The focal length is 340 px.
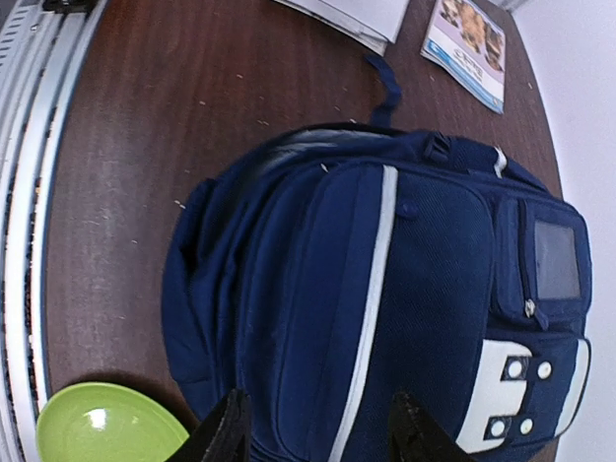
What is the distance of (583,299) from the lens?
0.881 ft

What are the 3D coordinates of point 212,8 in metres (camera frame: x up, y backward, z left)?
(0.249, -0.307, 0.108)

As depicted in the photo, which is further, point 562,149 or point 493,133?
point 562,149

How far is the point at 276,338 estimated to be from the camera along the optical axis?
20.4 cm

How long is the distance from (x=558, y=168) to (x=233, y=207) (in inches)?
21.93

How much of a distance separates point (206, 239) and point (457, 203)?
0.185 m

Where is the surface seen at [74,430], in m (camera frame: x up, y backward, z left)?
(-0.172, -0.202, 0.201)

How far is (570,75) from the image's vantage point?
437 mm

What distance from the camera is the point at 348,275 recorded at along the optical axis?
0.216m

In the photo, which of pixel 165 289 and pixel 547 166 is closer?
pixel 165 289

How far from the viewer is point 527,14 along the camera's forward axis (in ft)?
1.644

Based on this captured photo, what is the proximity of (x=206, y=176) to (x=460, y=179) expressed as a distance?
0.215m

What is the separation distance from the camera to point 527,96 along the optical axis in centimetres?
46.7

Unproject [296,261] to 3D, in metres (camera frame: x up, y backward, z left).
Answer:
(-0.019, -0.210, 0.007)

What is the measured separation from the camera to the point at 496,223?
9.94 inches

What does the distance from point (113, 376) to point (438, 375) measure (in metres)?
0.257

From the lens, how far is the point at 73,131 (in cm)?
24.7

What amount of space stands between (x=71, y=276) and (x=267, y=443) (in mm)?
206

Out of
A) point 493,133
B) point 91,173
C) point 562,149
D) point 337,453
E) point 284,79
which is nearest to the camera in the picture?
point 337,453

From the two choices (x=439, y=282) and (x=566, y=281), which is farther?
(x=566, y=281)

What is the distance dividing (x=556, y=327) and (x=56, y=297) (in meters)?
0.456

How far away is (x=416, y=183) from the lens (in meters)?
0.235

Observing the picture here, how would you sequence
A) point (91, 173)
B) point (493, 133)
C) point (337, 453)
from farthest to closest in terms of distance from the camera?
point (493, 133) > point (91, 173) > point (337, 453)
